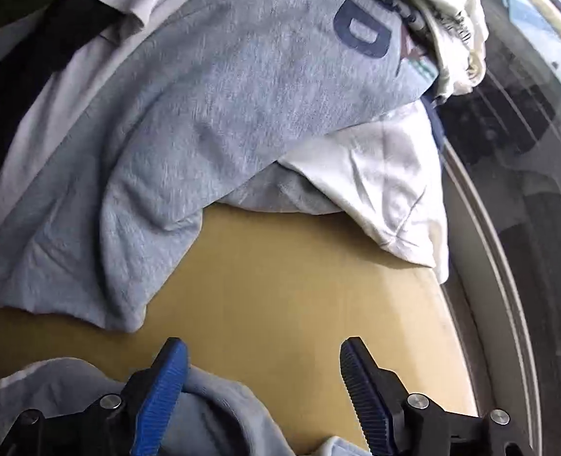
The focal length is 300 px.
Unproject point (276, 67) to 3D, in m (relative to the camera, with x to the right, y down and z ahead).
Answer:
(-0.001, -0.072, 0.120)

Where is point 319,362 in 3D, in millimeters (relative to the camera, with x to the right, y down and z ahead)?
(23, 75, 156)

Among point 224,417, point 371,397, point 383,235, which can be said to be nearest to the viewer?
point 371,397

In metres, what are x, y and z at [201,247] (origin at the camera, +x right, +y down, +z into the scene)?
(-0.046, 0.011, 0.171)

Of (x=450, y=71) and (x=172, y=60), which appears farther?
(x=450, y=71)

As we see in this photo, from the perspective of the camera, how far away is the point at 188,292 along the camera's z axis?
0.542 feet

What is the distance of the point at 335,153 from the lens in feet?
0.50

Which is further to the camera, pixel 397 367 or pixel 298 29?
pixel 397 367

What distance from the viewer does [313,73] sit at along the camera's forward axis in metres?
0.12

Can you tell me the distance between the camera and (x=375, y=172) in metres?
0.15

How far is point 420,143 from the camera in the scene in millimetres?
146

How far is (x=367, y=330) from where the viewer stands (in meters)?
0.16

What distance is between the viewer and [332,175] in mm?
149

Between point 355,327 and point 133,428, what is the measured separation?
132 millimetres

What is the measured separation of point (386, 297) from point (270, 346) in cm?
7.3

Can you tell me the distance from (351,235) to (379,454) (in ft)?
0.41

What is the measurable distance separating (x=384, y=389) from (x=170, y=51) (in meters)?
0.15

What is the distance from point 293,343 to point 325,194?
83 mm

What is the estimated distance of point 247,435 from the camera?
0.10 metres

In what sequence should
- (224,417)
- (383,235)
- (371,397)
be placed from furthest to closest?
1. (383,235)
2. (224,417)
3. (371,397)

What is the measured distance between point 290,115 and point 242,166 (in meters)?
0.03

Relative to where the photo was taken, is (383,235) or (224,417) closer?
(224,417)

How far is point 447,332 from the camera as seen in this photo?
157mm
